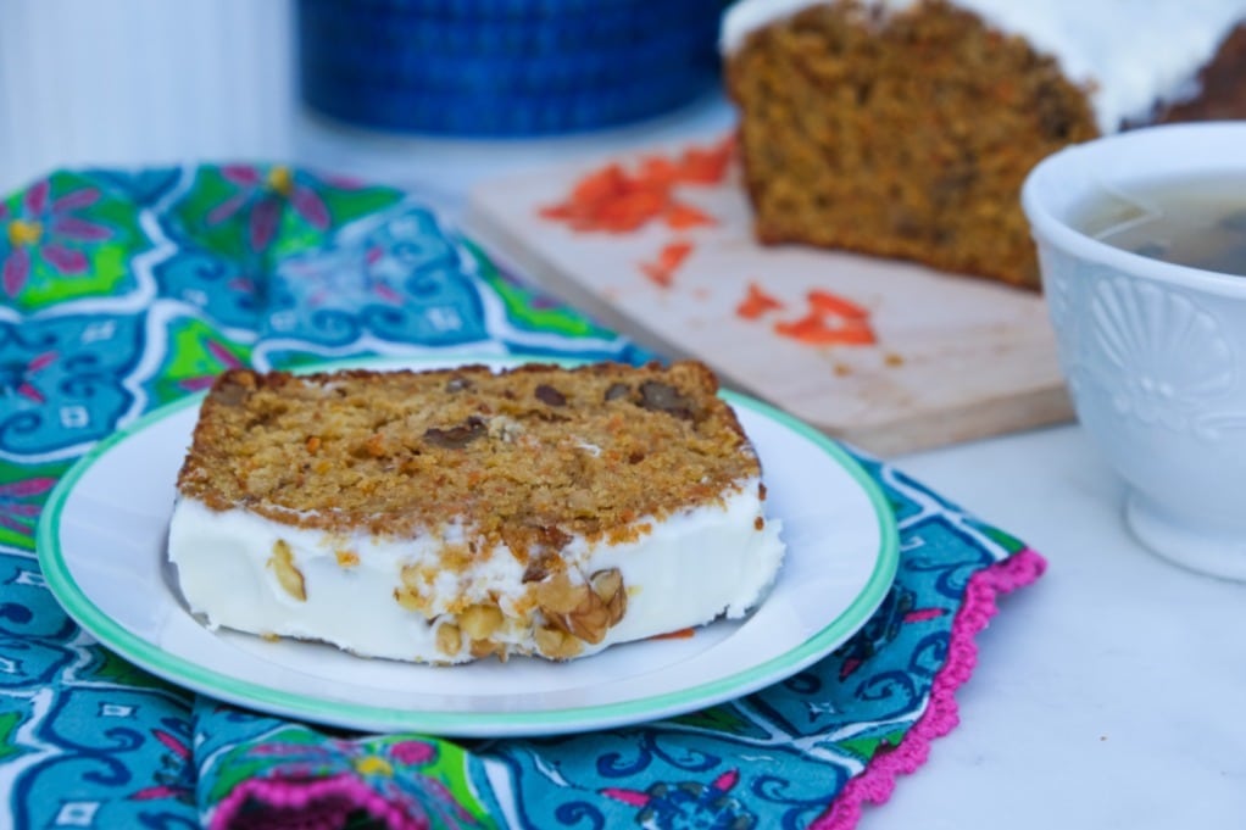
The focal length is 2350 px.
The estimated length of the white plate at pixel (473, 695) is 15.8 centimetres.
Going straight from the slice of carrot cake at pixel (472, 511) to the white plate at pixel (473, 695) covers 3.4 centimetres.
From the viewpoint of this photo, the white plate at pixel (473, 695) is 44.1 centimetres away.
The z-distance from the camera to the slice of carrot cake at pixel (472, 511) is 44.1 centimetres.
